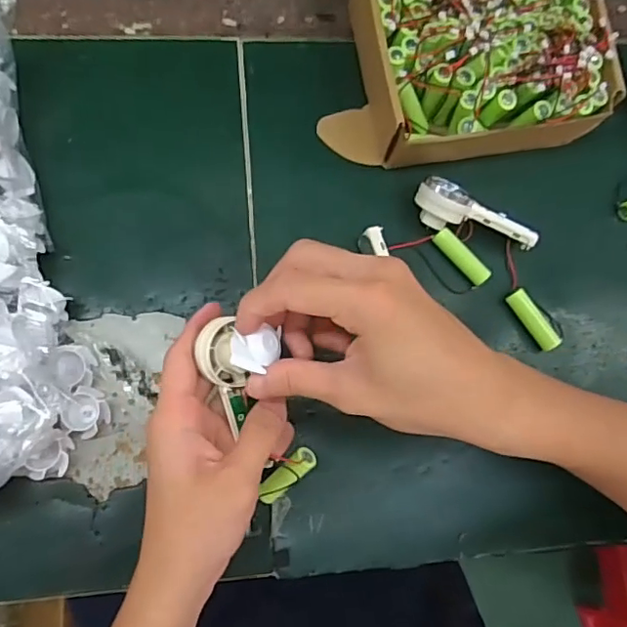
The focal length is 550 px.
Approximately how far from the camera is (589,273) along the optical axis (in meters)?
0.45

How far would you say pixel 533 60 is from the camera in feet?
1.32

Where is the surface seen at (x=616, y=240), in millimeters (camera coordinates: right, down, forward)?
(238, -56, 456)

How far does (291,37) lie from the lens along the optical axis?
44.8 cm

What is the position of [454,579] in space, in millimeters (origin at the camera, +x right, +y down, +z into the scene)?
(133, 258, 526)

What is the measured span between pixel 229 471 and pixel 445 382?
0.377ft

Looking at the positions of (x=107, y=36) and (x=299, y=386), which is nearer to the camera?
(x=299, y=386)

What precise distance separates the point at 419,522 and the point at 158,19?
0.42 metres

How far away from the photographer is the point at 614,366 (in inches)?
16.99

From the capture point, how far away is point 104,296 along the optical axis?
384mm

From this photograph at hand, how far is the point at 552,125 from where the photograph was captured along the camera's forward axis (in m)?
0.40

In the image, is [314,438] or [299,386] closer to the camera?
[299,386]

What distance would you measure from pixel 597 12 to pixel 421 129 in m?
0.14

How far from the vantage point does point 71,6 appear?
42.6 cm

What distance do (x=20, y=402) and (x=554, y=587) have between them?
1.13m

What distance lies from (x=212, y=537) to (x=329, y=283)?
13.8cm

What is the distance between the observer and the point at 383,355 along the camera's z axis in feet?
0.83

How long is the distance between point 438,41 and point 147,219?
0.774 feet

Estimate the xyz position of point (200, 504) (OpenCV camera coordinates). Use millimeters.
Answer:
(-58, 96, 268)

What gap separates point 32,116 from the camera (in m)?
0.42

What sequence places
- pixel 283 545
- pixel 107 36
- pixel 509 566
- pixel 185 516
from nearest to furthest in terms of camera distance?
pixel 185 516, pixel 283 545, pixel 107 36, pixel 509 566

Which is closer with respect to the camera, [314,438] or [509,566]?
[314,438]

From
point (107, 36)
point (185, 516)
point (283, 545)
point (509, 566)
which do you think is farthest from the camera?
point (509, 566)
